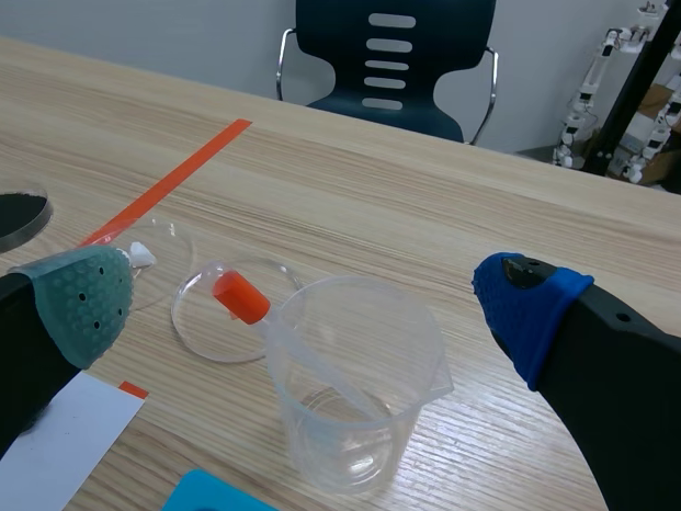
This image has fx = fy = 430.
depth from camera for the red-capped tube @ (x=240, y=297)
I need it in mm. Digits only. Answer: 162
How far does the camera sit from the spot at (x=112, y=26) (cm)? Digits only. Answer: 113.9
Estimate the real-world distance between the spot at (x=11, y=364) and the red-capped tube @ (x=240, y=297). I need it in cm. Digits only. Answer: 8.7
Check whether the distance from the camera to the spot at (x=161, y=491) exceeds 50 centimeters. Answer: No.
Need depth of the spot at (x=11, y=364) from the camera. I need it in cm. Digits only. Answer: 7.8
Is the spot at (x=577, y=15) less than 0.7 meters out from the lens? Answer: No.
